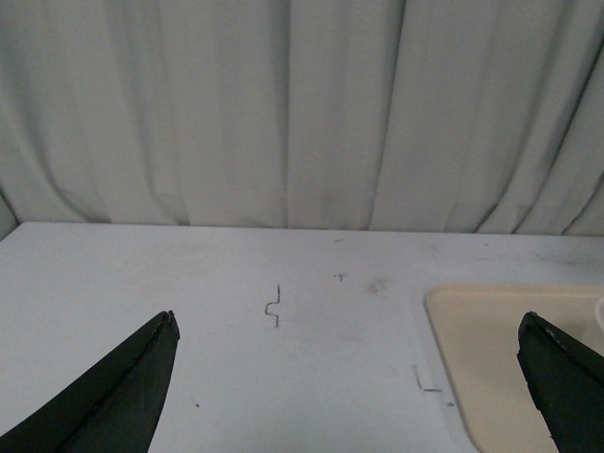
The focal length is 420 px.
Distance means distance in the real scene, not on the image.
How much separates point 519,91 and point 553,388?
1.610ft

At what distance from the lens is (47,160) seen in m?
0.551

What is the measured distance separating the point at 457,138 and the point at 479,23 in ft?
0.427

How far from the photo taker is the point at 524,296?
497mm

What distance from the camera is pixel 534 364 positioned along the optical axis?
0.307 feet

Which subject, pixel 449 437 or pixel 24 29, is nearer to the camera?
pixel 449 437

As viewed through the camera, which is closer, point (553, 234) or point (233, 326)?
point (233, 326)

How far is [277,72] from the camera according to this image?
472 millimetres

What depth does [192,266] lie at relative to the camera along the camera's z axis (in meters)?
0.539

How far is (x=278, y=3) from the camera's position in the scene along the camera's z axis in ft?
1.422

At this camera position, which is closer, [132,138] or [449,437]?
[449,437]

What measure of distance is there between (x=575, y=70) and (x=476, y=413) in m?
0.389

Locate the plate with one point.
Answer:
(500, 368)

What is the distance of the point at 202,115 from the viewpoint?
0.499 m

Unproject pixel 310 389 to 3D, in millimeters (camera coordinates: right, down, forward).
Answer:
(8, 148, 380)

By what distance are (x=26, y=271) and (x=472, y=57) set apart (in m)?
0.592

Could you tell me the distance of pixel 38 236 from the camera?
23.50 inches

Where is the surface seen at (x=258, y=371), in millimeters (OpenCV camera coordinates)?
(-41, 138, 396)
